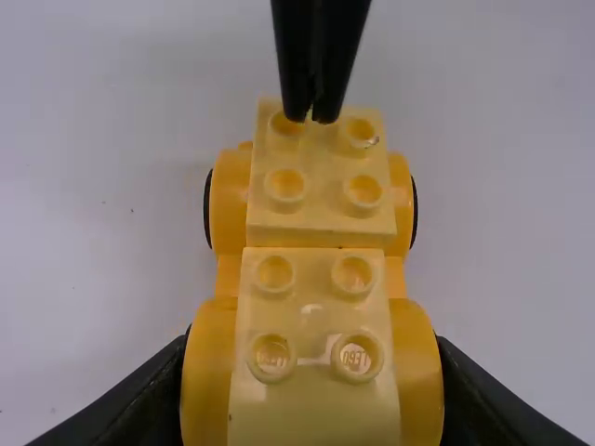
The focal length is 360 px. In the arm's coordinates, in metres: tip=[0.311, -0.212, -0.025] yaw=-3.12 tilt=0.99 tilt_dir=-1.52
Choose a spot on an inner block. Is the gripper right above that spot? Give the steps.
Inner block: pixel (315, 311)
Spot straight below the gripper: (307, 358)
Offset right in the picture ≈ 0.003 m
Offset up in the picture ≈ 0.004 m
Picture right, in the arm's axes = (cos(yaw), sin(yaw)) = (cos(-3.12), sin(-3.12)) = (-1.000, -0.022)
Picture up, in the arm's axes = (-sin(yaw), cos(yaw)) = (0.022, -1.000)
Move = offset right × picture right + offset up × picture up = 0.003 × (-1.000, -0.022) + 0.004 × (0.022, -1.000) = (-0.003, -0.004) m
Target = tip + move = (0.311, -0.212) + (-0.003, -0.004) = (0.308, -0.216) m
Length of the move = √((-0.003)² + (-0.004)²) = 0.005 m
Lined up (within 0.02 m)? 0.005 < 0.02, so yes
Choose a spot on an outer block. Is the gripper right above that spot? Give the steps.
Outer block: pixel (321, 177)
Spot straight below the gripper: (307, 358)
Offset right in the picture ≈ 0.005 m
Offset up in the picture ≈ 0.034 m
Picture right, in the arm's axes = (cos(yaw), sin(yaw)) = (cos(-3.12), sin(-3.12)) = (-1.000, -0.022)
Picture up, in the arm's axes = (-sin(yaw), cos(yaw)) = (0.022, -1.000)
Move = offset right × picture right + offset up × picture up = 0.005 × (-1.000, -0.022) + 0.034 × (0.022, -1.000) = (-0.004, -0.034) m
Target = tip + move = (0.311, -0.212) + (-0.004, -0.034) = (0.307, -0.246) m
Length of the move = √((-0.004)² + (-0.034)²) = 0.034 m
Lined up (within 0.02 m)? 0.034 ≥ 0.02, so no
